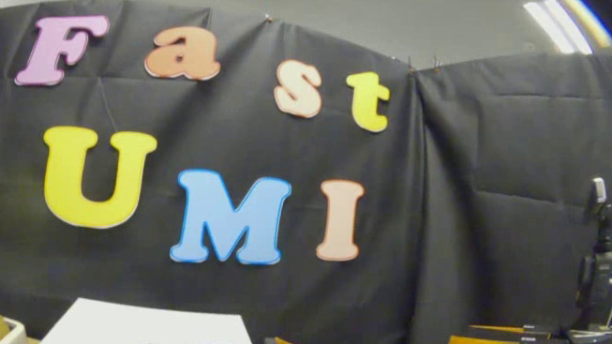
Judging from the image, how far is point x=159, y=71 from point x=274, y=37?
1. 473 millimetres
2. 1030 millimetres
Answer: 1. 473 millimetres
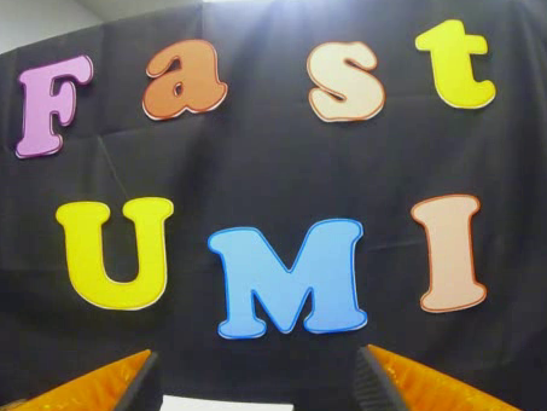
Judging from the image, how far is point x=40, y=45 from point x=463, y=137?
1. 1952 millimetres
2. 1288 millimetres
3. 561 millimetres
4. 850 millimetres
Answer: 2. 1288 millimetres
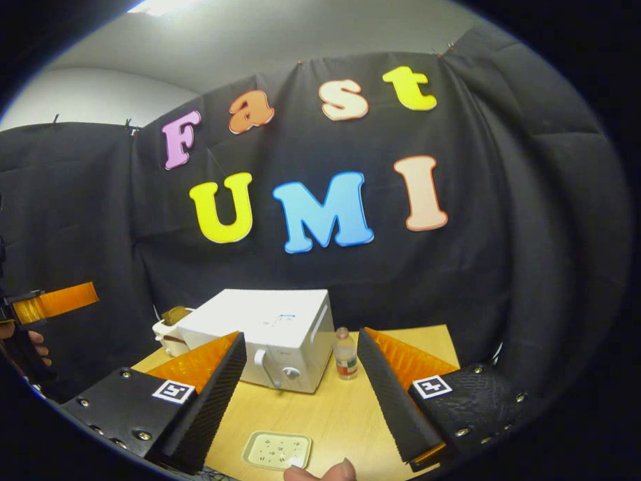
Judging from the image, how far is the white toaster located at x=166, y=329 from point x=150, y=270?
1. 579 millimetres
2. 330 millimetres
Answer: 1. 579 millimetres
